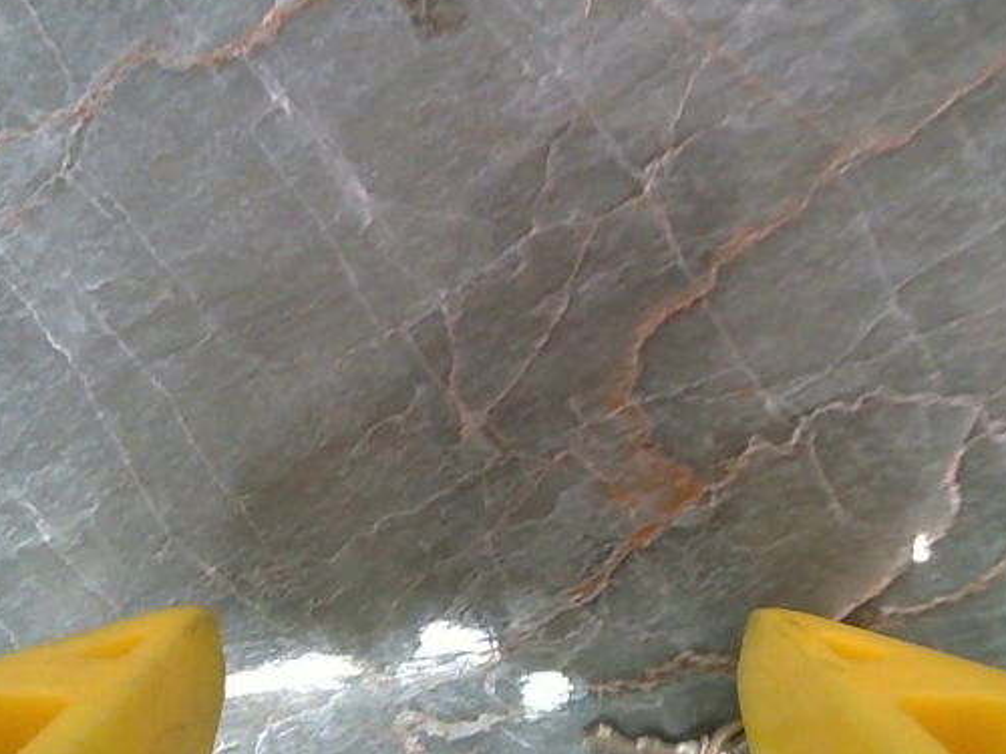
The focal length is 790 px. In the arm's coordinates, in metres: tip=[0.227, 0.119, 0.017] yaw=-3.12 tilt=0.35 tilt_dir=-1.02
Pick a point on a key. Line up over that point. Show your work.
Key: pixel (642, 744)
Spot straight below the gripper: (489, 623)
Gap right in the picture ≈ 0.020 m
Gap up in the picture ≈ -0.015 m
Picture right, in the arm's axes = (cos(yaw), sin(yaw)) = (cos(-3.12), sin(-3.12)) = (-1.000, -0.022)
Picture up, in the arm's axes = (-sin(yaw), cos(yaw)) = (0.022, -1.000)
Move = gap right × picture right + gap up × picture up = 0.020 × (-1.000, -0.022) + (-0.015) × (0.022, -1.000) = (-0.020, 0.015) m
Target = tip + move = (0.227, 0.119) + (-0.020, 0.015) = (0.207, 0.134) m
Length of the move = √((-0.020)² + 0.015²) = 0.025 m
Lined up before moving (within 0.02 m)? 0.025 ≥ 0.02, so no
